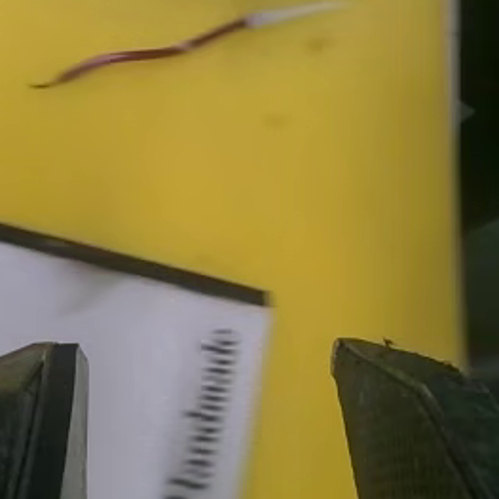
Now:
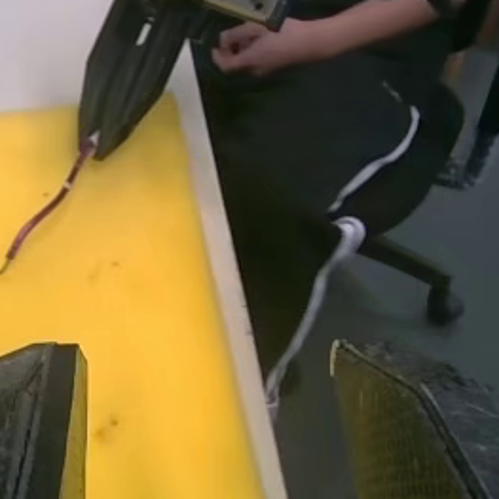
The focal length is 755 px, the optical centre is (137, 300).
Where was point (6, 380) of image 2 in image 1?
on the gripper
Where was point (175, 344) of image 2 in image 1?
[400, 18]
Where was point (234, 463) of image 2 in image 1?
[433, 118]
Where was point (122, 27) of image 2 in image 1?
out of view
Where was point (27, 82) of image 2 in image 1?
out of view
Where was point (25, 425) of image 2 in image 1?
on the gripper
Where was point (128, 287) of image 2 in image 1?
out of view
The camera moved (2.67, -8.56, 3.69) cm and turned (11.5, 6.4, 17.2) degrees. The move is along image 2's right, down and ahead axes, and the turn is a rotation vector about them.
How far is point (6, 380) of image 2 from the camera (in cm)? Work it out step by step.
Same point in image 1: it moves with the camera, so can't triangulate
Depth ≈ 8.0 cm
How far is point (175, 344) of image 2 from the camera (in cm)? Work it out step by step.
Same point in image 1: (400, 18)
Lens distortion: small
Corrected for the turn = (400, 18) rotated by (-11.5, -6.4, -17.2) degrees = (232, 137)
Disparity in y = 137 - 344 = -207 px
Pixels from centre = 137 - 300 = -163 px
Depth = (focal length * move down - pixels from centre * move ahead) / disparity = (755 * (-8.56) - (-163) * 3.69) / (-207) = (-6462.8 - (-601.47)) / (-207) = -5861.33 / (-207) = 28.3 cm
